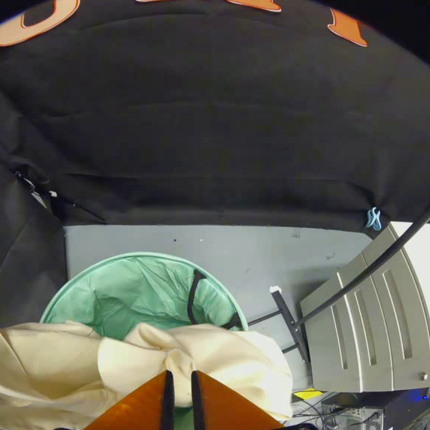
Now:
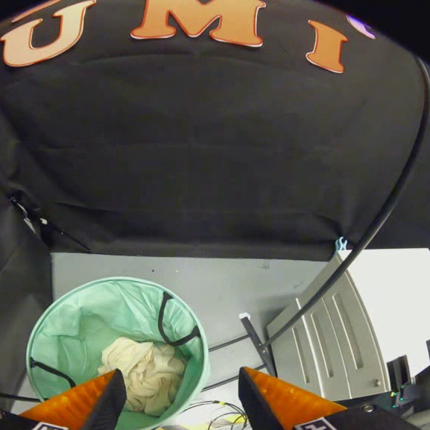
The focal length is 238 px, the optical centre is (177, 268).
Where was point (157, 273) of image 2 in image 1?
[180, 243]
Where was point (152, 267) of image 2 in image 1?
[174, 237]
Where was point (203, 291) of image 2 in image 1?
[231, 262]
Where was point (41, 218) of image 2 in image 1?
[50, 191]
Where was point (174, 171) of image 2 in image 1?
[197, 131]
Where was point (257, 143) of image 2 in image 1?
[287, 102]
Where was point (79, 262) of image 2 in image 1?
[95, 235]
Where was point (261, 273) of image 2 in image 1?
[291, 244]
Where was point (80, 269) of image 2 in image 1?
[95, 242]
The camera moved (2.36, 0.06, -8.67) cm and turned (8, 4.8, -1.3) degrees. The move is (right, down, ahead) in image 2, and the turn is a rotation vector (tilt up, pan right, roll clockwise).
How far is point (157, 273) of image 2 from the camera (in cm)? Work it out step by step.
In image 1: (180, 243)
Lens distortion: small
With the camera's turn undone = (180, 243) rotated by (-8, -4.8, 1.3) degrees = (160, 276)
Shift in x = 160 - 157 = 3 px, too small to triangulate
Depth by eye ≈ 117.2 cm
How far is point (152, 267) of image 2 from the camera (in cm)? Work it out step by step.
In image 1: (174, 237)
Lens distortion: too large to triangulate
Depth by eye ≈ 118.8 cm
